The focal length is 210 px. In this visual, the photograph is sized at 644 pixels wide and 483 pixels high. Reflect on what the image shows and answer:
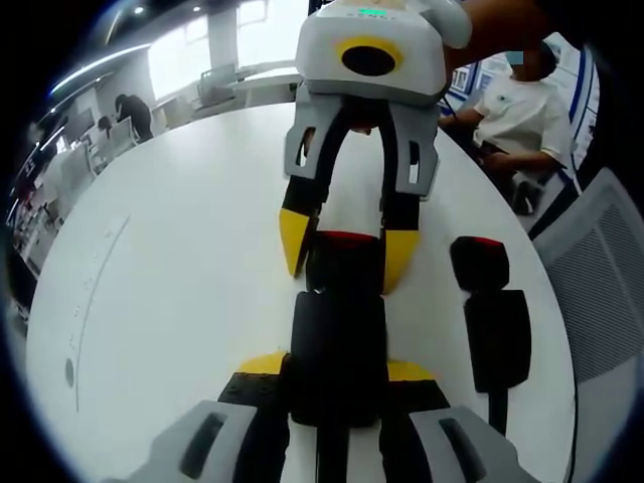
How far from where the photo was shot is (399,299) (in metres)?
0.151

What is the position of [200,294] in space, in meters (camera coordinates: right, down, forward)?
(-0.107, 0.030, 0.149)

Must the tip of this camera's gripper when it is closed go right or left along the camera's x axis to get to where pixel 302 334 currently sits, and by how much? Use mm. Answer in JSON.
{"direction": "left", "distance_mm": 18}

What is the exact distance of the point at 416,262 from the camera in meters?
0.171

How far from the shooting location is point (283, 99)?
64.92 inches

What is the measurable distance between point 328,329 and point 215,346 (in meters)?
0.088

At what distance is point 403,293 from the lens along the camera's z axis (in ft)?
0.506

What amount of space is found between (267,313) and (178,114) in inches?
175.79

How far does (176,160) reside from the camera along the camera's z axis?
0.296 metres

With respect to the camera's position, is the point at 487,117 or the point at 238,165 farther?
the point at 487,117

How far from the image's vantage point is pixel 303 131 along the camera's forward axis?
0.120 meters

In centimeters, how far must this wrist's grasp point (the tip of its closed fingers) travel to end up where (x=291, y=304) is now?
5.2

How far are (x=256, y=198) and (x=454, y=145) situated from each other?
394mm

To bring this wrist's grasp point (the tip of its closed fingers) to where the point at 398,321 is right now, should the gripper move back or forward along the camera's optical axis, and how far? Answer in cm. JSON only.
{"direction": "forward", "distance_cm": 2.6}

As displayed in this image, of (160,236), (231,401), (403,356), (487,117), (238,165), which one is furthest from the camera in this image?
(487,117)

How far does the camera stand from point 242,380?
0.075 metres

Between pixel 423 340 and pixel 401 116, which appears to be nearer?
pixel 401 116

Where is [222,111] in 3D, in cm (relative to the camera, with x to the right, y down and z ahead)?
(-124.5, -168.5, 178.7)

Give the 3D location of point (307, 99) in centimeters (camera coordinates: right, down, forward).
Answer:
(-1.5, -10.4, 11.1)

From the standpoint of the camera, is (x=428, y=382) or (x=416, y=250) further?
(x=416, y=250)

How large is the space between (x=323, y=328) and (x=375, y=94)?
0.137m

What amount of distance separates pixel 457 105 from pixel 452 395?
2570 millimetres

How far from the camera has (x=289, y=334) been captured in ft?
0.444

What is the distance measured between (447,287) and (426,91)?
14.5 centimetres

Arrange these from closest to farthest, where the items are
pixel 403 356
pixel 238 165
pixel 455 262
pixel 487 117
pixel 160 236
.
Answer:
pixel 403 356, pixel 455 262, pixel 160 236, pixel 238 165, pixel 487 117

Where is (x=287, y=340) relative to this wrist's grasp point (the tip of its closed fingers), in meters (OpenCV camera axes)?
(-0.033, -0.003, 0.017)

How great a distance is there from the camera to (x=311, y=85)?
0.317ft
